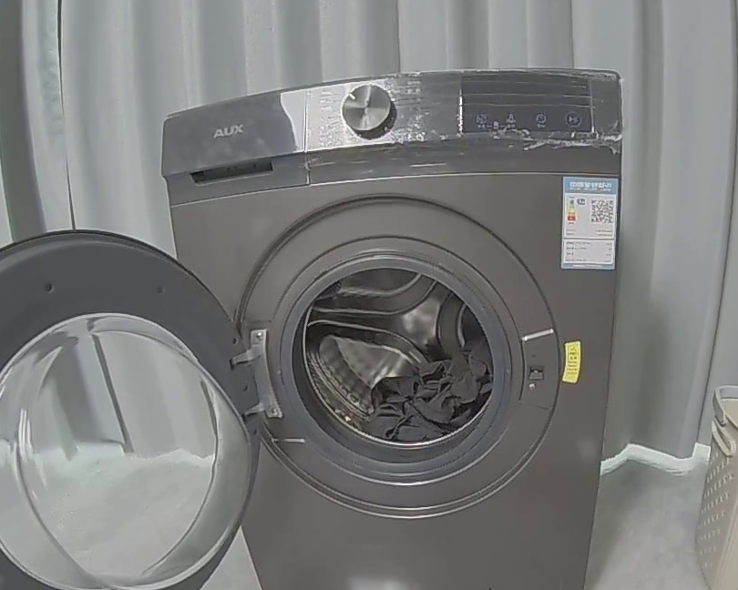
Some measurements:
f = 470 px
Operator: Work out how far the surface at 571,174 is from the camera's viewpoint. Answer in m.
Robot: I'd say 0.530 m.
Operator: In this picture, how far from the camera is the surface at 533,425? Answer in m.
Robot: Maybe 0.596 m.
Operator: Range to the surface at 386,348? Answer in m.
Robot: Looks like 0.926 m.
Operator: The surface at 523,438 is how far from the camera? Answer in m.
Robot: I'd say 0.602 m.
